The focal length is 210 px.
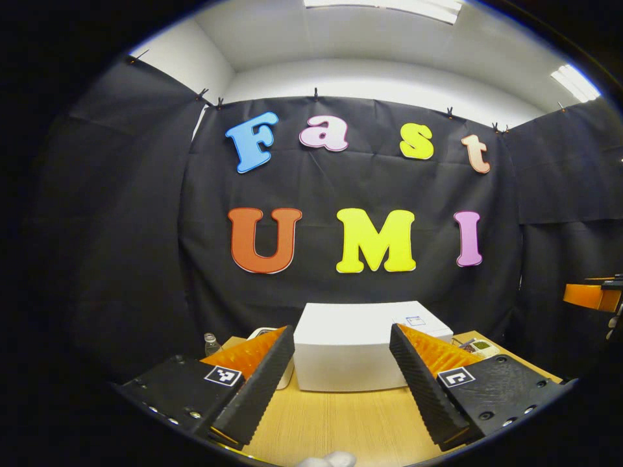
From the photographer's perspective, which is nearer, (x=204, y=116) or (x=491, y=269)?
(x=491, y=269)

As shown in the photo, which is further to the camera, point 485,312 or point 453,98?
point 453,98

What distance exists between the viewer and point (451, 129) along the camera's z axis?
0.81 m

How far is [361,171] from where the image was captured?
2.716 ft

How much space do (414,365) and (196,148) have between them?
3.424ft

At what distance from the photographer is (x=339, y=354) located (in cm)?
37.4

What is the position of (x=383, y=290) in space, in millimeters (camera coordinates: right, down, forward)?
(289, 269, 778)

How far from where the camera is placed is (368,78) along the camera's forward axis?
875 millimetres

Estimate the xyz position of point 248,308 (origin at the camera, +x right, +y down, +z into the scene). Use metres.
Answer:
(-0.265, 0.336, 0.761)

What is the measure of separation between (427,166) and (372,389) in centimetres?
101.2

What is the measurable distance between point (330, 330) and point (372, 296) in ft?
1.32

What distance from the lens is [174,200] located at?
2.304ft

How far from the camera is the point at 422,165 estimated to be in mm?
809

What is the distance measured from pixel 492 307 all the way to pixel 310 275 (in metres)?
0.90

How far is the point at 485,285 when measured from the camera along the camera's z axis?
68.8cm

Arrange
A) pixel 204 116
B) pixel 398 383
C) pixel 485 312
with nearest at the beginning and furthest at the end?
1. pixel 398 383
2. pixel 485 312
3. pixel 204 116

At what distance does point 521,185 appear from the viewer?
61.7cm

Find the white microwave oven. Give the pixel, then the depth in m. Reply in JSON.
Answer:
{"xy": [350, 347], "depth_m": 0.371}

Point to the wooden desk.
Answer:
(337, 425)
